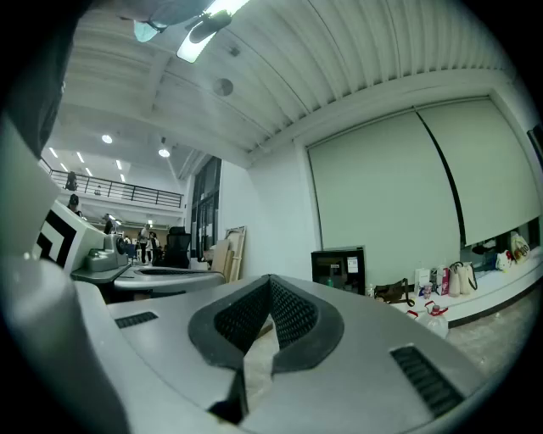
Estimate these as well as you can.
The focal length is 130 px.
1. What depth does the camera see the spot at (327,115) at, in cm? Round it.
Approximately 148 centimetres.
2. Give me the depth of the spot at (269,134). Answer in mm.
2084 millimetres from the camera.
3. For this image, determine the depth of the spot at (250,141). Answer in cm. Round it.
I'd say 223 centimetres.
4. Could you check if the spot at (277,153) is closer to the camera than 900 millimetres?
No.
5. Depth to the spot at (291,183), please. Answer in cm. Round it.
Approximately 191 centimetres.
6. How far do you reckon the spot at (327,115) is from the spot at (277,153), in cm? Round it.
approx 104 centimetres
